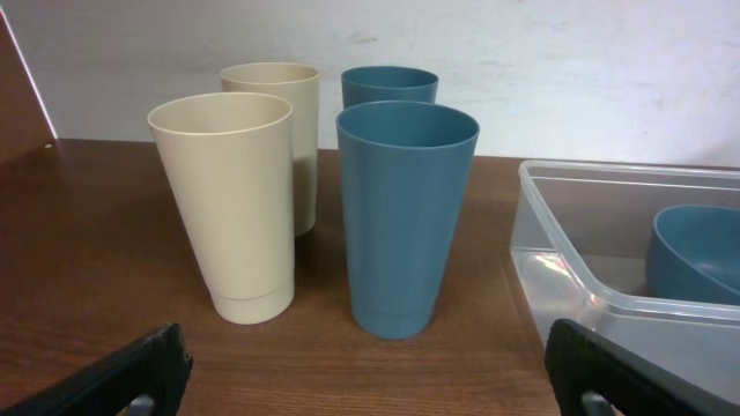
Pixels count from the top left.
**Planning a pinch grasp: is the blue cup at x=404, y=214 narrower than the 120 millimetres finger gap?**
Yes.

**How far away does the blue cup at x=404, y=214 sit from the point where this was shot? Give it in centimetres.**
23 centimetres.

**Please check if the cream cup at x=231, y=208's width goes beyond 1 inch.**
Yes.

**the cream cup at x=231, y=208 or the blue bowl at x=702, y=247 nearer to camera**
The cream cup.

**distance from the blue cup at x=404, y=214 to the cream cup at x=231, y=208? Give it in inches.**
4 inches.

